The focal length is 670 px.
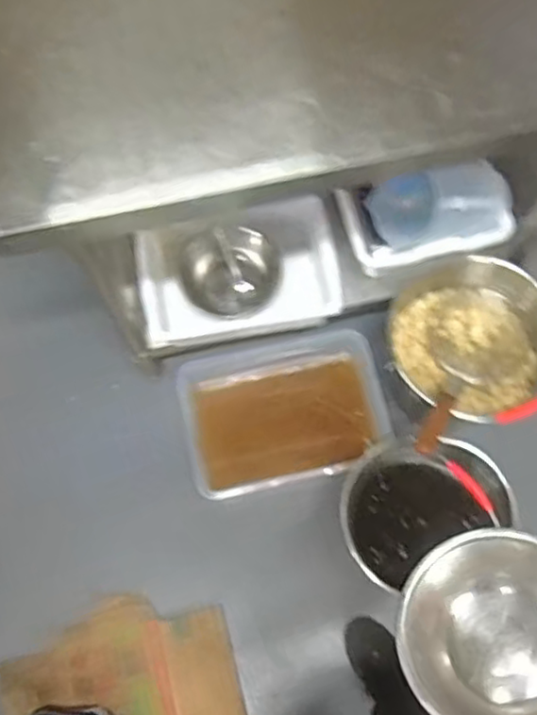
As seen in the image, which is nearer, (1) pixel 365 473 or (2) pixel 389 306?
(1) pixel 365 473

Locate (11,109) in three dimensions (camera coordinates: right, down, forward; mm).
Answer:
(-330, -316, 897)

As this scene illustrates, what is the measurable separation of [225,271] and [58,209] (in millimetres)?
559

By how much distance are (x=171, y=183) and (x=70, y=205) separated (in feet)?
0.401

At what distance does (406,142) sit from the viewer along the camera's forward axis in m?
0.822

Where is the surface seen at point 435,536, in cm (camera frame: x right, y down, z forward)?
(31.9, 34.1, 125.0)

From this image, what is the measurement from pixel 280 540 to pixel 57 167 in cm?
83.4

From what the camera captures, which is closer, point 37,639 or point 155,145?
point 155,145

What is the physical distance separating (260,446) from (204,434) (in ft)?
0.387

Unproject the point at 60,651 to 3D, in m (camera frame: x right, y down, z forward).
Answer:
(-0.397, 0.562, 1.248)

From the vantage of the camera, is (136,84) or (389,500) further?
(389,500)

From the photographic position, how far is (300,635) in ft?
4.267

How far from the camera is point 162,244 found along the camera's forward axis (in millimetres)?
1363

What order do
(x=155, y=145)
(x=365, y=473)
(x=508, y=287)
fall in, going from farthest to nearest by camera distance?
(x=508, y=287)
(x=365, y=473)
(x=155, y=145)

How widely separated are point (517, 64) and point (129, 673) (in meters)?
1.206

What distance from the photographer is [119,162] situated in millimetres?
823

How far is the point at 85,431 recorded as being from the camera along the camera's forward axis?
4.935ft

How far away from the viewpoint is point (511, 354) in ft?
4.239

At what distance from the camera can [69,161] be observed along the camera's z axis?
0.828 meters

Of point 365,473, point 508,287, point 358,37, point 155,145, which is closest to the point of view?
point 155,145

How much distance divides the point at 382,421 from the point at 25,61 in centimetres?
85.7

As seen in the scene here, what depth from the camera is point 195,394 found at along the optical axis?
137.9 cm

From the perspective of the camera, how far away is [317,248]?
133.4 cm
